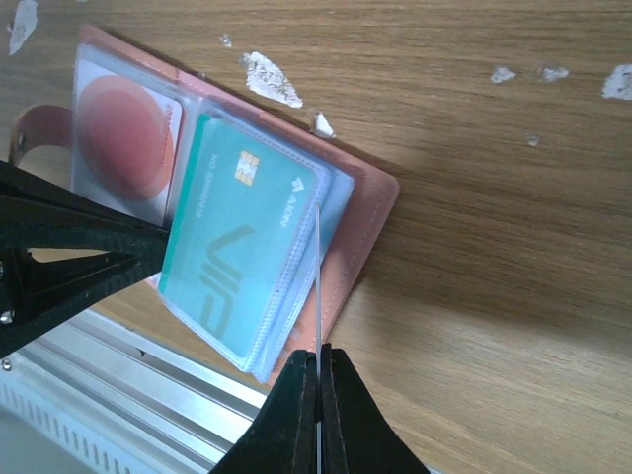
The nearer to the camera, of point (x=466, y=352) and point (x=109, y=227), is point (x=466, y=352).
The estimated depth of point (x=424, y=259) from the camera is 13.0 centimetres.
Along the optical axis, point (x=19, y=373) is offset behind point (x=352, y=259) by 15.1 centimetres.
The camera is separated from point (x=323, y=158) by 13.7 centimetres.
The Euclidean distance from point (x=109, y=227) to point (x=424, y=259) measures 12.1 centimetres.
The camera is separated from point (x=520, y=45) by 10.4 centimetres.
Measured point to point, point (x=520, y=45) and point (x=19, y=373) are 37.4 centimetres apart.
